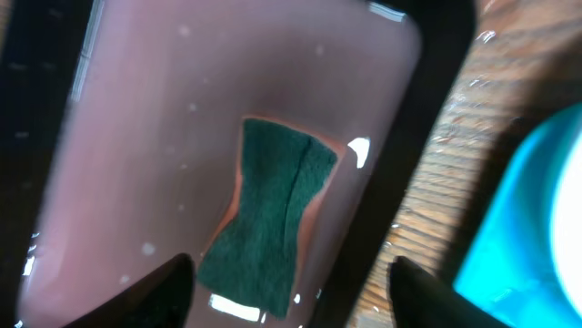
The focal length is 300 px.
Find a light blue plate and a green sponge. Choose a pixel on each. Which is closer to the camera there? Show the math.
Light blue plate: pixel (507, 281), depth ~ 16.2 cm
Green sponge: pixel (287, 162), depth ~ 13.3 cm
Depths: 13.3 < 16.2
Closer to the camera: green sponge
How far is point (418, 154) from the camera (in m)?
0.120
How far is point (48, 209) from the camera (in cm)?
17.2
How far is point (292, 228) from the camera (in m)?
0.139
